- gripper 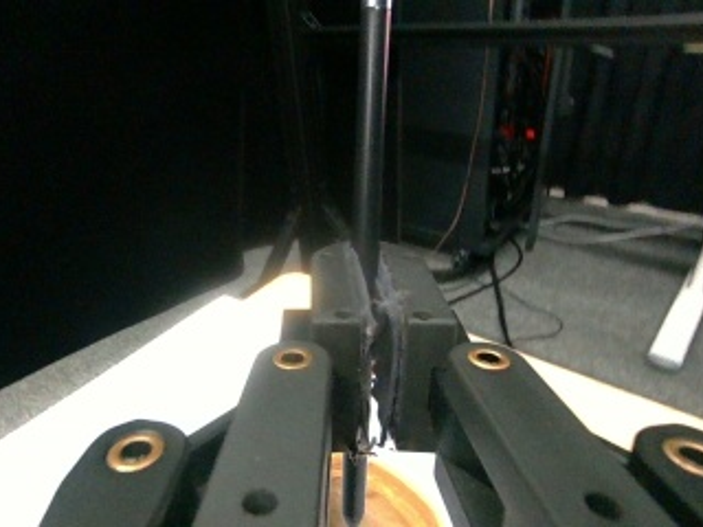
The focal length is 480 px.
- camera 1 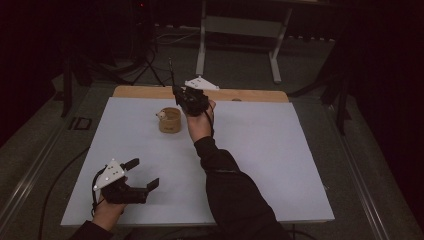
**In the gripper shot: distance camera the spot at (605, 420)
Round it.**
Looks like 0.3 meters.

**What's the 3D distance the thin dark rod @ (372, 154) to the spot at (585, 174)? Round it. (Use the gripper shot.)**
approx 2.1 meters

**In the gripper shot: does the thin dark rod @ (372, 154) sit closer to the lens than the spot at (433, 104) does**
Yes.

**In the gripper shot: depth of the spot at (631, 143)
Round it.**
Roughly 1.8 meters.

